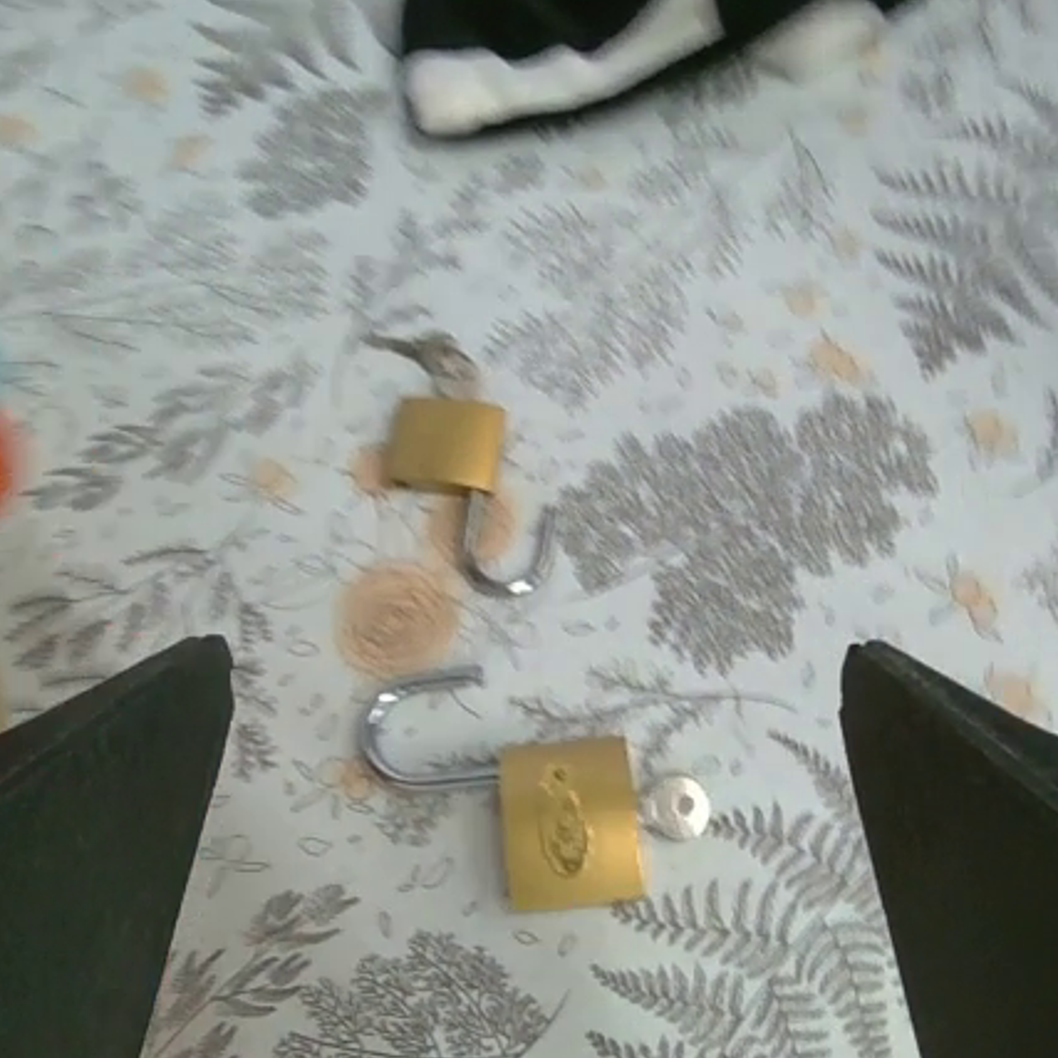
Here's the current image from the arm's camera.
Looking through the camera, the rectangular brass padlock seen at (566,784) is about 31.1 centimeters away.
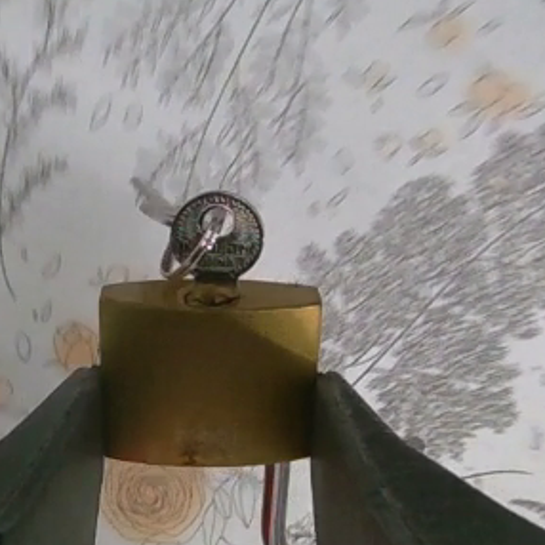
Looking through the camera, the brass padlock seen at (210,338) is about 13.3 centimeters away.
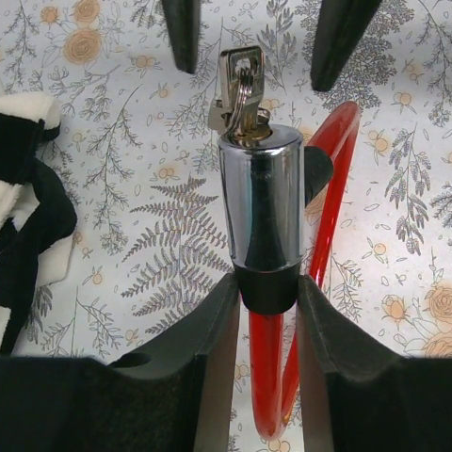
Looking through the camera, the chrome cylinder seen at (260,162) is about 10.8 centimeters away.
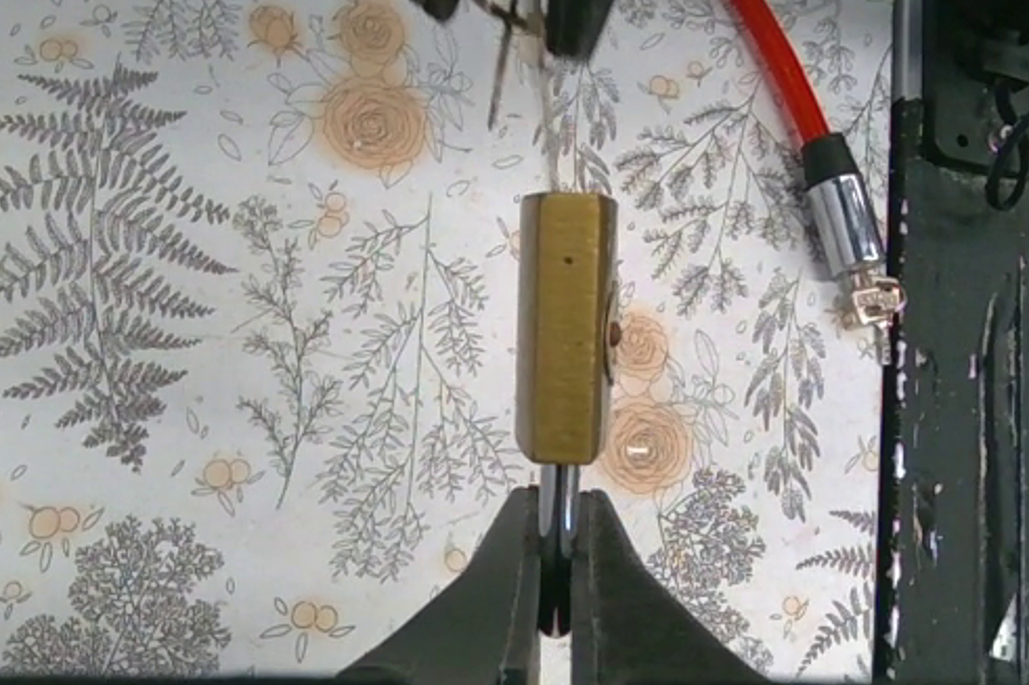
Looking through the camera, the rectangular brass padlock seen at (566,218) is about 10.3 centimeters away.
